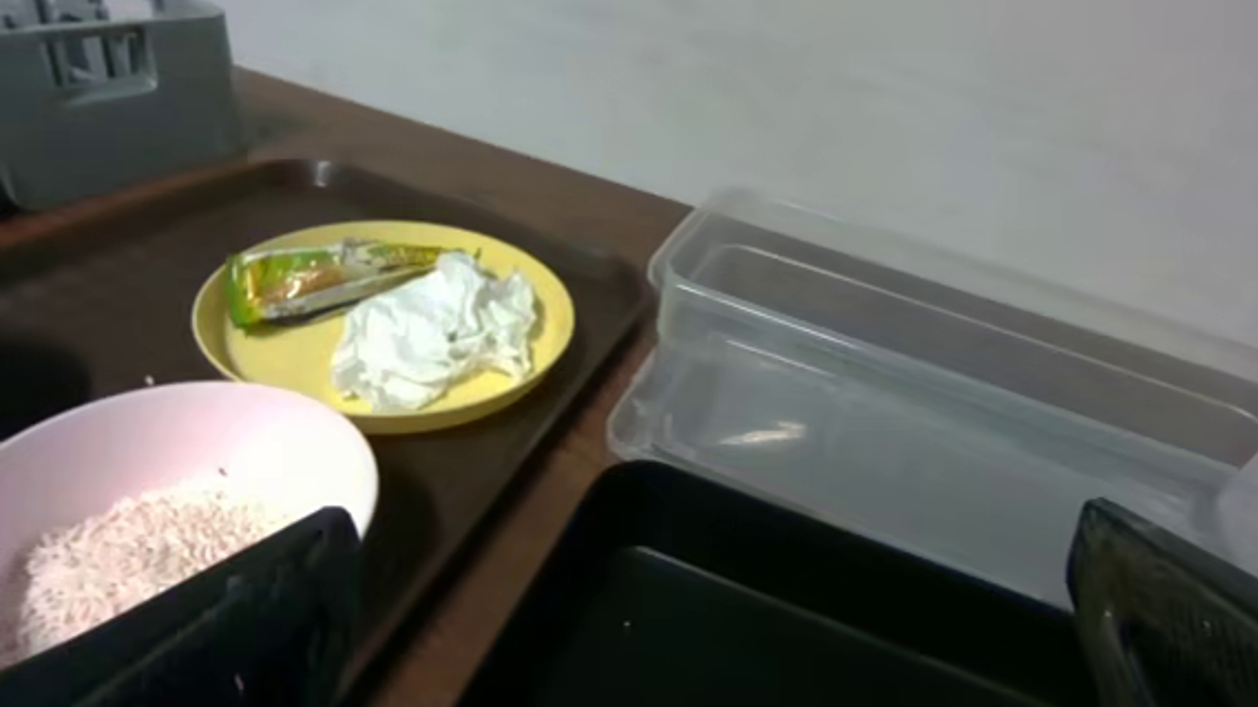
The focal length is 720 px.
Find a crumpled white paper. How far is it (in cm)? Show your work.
Location: (432, 332)
Edge pixels: (338, 354), (533, 306)
Span in pixels = sqrt((533 - 338)^2 + (354 - 306)^2) = 201 px
Real span: about 10.0 cm
Distance = focal length * real span / span in pixels = 720 * 10.0 / 201 = 35.8 cm
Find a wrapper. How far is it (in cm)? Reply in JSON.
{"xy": [321, 275], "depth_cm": 38.5}
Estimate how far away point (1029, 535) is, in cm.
33.4
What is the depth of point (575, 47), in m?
0.59
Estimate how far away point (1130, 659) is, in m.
0.08
